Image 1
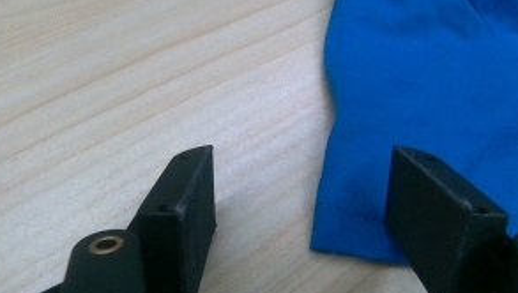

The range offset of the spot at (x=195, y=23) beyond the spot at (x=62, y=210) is 43 mm.
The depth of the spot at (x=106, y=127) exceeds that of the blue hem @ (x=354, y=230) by 22 mm.
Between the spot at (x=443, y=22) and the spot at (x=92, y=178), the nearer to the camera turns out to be the spot at (x=92, y=178).
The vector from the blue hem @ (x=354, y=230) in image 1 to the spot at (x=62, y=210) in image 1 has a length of 82 mm.
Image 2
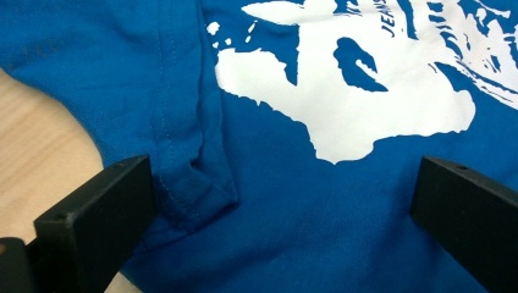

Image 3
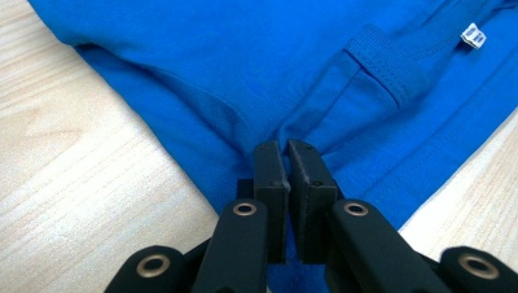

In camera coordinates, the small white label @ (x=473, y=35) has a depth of 155 mm.
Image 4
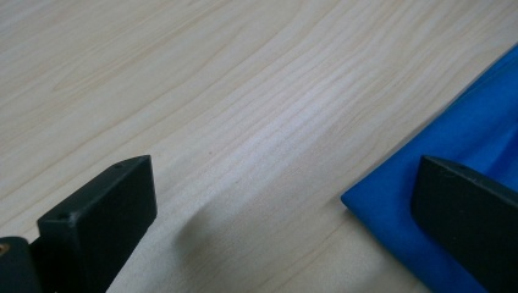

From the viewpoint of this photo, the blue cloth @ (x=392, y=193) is 90 mm away.
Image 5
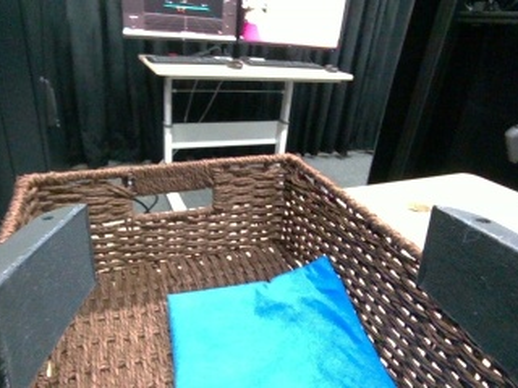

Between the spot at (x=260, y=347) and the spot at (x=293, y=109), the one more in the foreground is the spot at (x=260, y=347).
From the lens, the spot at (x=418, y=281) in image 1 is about 102 mm away.
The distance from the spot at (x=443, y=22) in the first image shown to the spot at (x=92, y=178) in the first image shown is 139 mm.
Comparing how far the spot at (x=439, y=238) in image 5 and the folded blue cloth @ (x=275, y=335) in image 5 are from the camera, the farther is the folded blue cloth @ (x=275, y=335) in image 5.
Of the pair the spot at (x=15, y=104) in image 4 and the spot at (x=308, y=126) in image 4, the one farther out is the spot at (x=15, y=104) in image 4.
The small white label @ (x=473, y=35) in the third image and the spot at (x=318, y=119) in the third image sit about 116 mm from each other.
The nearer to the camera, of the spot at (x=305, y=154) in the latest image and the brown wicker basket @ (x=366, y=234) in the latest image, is the brown wicker basket @ (x=366, y=234) in the latest image.
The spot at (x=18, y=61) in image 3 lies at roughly 134 mm from the camera.
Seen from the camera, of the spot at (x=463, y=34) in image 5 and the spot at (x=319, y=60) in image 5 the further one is the spot at (x=319, y=60) in image 5.
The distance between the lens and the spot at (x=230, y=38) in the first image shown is 148 mm.
